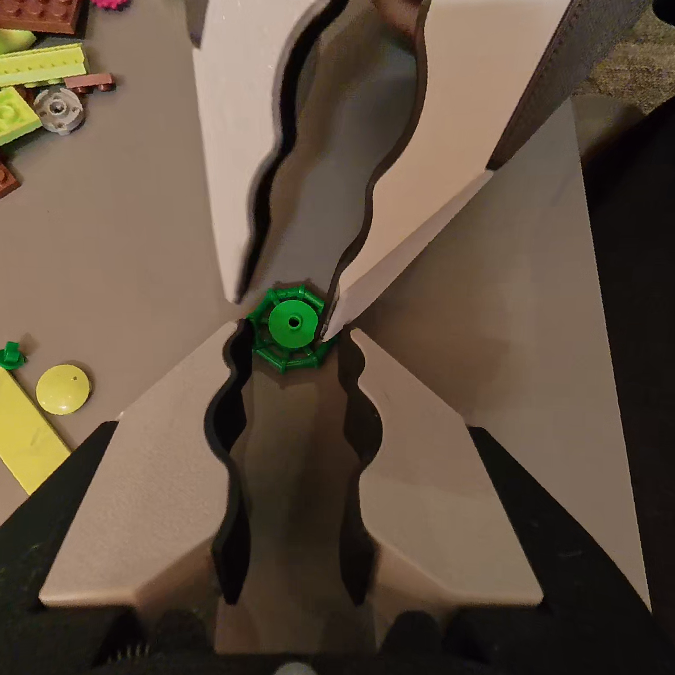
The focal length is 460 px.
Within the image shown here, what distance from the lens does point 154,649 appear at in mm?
55

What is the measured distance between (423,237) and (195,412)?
2.81 inches

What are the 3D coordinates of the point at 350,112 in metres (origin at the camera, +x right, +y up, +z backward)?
(0.002, 0.084, -0.185)

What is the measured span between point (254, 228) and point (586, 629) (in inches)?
4.18

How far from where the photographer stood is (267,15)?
10.2 centimetres

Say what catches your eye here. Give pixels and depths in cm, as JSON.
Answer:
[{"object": "lime dome", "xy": [63, 388], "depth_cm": 13.4}, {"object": "grey table", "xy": [124, 259], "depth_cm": 15.3}]

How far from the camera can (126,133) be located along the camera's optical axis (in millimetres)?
168

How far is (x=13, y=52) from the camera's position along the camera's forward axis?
0.168 m

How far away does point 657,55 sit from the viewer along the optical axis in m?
1.241

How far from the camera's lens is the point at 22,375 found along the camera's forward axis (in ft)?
0.448

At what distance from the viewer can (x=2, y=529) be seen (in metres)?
0.066

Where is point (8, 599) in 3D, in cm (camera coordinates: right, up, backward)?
(-4.6, -3.6, -5.6)

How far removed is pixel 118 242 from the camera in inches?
6.11
